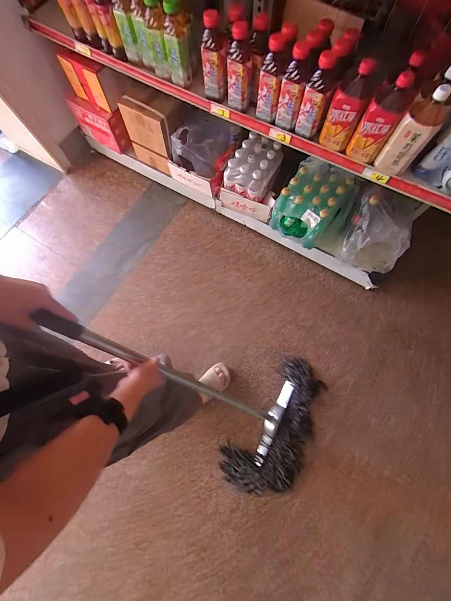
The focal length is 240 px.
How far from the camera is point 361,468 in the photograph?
3.205ft

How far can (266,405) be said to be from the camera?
1.031 metres

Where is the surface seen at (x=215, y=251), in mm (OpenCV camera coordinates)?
(-51, -263, 1276)

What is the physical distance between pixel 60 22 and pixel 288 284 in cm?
135.0

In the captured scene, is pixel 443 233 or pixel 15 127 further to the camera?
pixel 15 127

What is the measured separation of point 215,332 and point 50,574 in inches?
42.89

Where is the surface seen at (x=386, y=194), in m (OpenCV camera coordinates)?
(0.593, -0.391, 0.884)

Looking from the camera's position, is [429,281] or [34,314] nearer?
[34,314]

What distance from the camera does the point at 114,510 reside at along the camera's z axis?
946mm

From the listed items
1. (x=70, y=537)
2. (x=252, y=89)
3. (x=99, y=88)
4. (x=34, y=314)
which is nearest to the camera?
(x=34, y=314)

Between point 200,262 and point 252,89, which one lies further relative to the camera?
point 200,262

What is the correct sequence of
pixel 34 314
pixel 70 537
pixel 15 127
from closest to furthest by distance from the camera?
pixel 34 314 → pixel 70 537 → pixel 15 127

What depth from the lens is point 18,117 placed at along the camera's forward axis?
1.138 meters

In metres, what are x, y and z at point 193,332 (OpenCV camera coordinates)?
(-0.154, 0.154, 1.160)

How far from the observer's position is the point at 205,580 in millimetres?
880

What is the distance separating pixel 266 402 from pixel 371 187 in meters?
0.953

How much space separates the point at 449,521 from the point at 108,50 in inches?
84.11

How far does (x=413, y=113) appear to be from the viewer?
57.5 centimetres

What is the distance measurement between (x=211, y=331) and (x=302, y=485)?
71.8 cm

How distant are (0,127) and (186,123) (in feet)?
3.889

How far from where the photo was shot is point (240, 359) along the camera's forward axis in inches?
43.81

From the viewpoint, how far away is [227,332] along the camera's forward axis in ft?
3.787

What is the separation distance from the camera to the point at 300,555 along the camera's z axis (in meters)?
0.898
